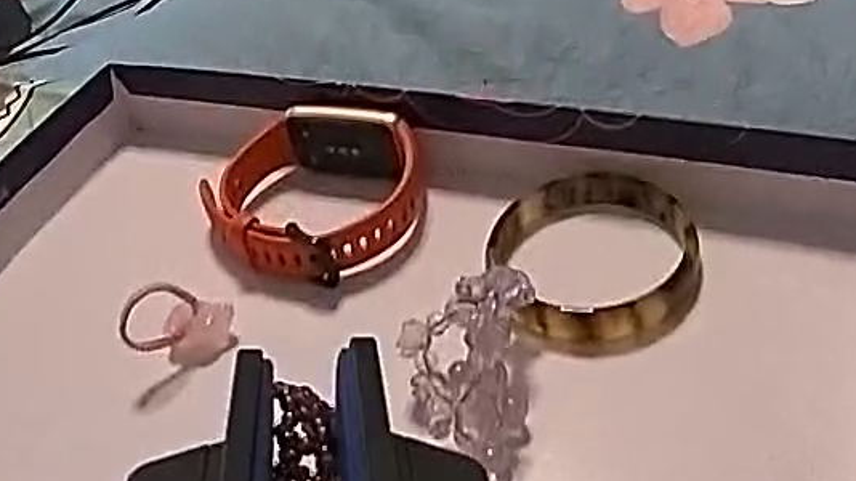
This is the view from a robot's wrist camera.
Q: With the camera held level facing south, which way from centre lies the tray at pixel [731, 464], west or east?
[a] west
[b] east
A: a
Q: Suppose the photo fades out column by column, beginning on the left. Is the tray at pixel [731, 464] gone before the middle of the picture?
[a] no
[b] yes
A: a
